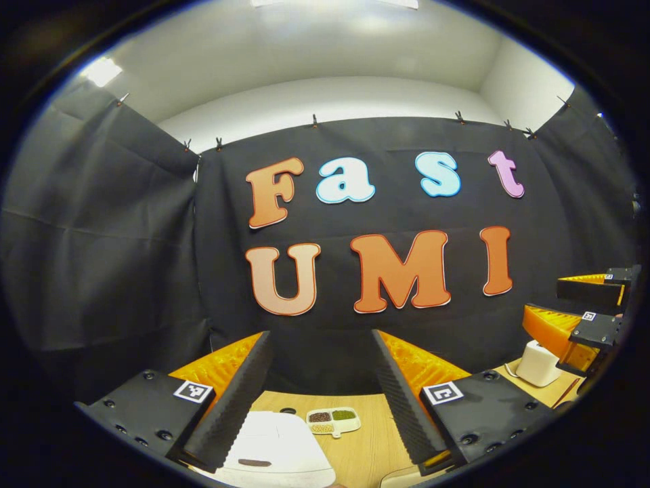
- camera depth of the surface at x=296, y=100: 1.199 m
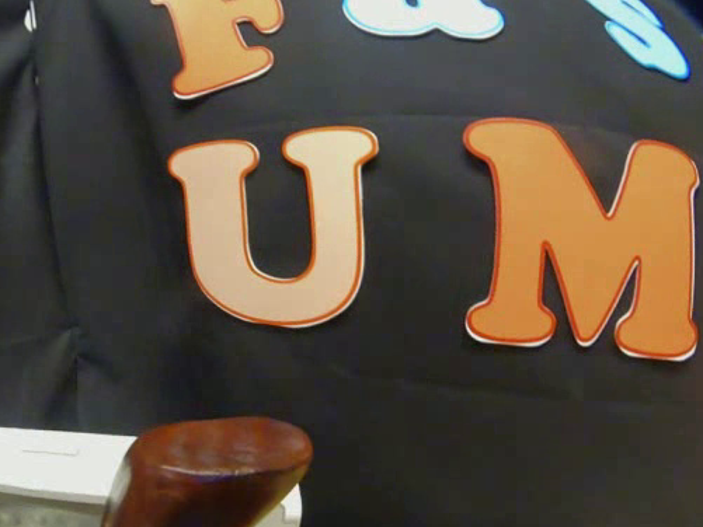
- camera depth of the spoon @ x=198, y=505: 0.058 m
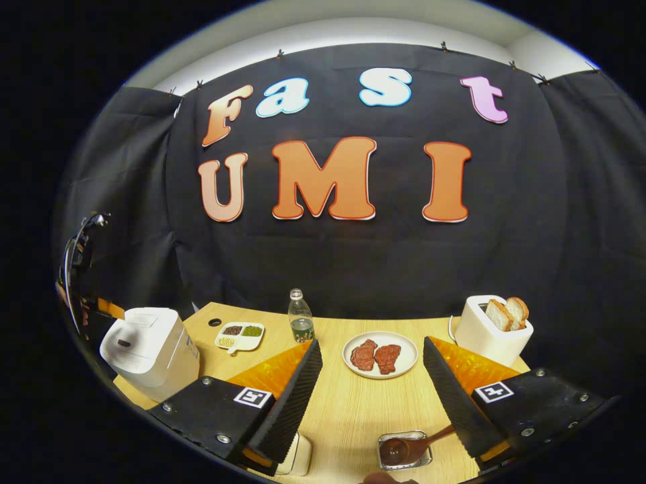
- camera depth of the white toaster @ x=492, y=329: 0.303 m
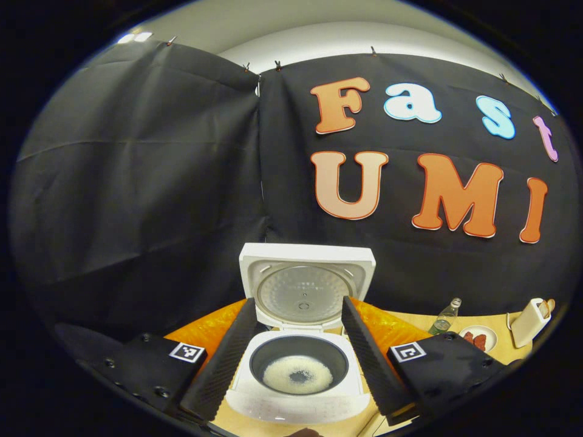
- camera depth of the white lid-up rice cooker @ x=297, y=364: 0.377 m
